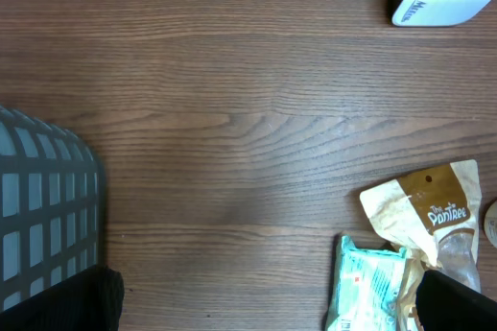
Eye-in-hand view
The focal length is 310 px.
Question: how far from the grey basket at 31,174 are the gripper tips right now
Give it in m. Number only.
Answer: 0.184

